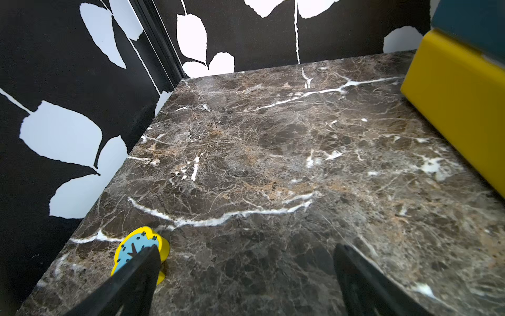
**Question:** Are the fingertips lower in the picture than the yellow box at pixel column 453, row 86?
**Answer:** yes

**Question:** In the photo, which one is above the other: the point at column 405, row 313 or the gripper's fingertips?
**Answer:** the gripper's fingertips

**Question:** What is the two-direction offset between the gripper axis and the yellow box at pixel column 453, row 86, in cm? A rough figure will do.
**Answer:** 20 centimetres to the right; 7 centimetres up

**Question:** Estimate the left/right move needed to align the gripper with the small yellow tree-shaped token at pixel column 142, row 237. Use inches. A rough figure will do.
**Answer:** 4 inches to the left

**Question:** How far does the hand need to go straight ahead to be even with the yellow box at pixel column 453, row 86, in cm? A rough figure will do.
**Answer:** 12 centimetres

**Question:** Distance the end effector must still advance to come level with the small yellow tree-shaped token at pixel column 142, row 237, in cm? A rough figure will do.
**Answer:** 6 centimetres

